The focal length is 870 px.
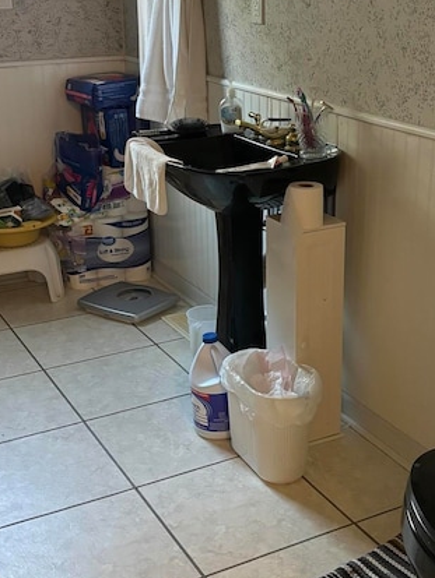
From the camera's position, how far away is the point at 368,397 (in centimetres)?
263

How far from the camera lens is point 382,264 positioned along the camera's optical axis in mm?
2446

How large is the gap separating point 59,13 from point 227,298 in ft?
5.68

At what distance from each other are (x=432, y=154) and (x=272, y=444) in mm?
890

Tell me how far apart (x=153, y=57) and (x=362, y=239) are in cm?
127

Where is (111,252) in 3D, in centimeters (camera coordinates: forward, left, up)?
(384, 47, 16)

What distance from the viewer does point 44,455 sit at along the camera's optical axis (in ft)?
8.62

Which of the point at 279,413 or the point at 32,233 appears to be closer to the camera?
the point at 279,413

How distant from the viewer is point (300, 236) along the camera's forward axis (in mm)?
2379

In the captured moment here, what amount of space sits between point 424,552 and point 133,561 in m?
0.90

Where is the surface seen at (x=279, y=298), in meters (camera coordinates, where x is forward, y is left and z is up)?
(2.52, -0.18, -0.03)

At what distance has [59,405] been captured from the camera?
115 inches

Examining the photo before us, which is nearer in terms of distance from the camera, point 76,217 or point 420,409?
point 420,409

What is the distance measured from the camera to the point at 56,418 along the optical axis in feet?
9.29

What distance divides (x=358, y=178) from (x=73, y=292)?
1.76 m

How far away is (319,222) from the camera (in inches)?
94.5

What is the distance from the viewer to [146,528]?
227cm

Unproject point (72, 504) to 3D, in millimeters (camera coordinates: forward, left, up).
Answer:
(2387, 393, -586)

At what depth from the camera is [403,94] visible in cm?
223

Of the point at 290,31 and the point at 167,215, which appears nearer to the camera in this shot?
the point at 290,31

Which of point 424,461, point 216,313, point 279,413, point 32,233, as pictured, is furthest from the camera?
point 32,233

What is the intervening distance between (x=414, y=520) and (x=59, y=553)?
103 cm

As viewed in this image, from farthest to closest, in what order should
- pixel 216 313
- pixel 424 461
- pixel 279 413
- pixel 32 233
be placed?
pixel 32 233
pixel 216 313
pixel 279 413
pixel 424 461
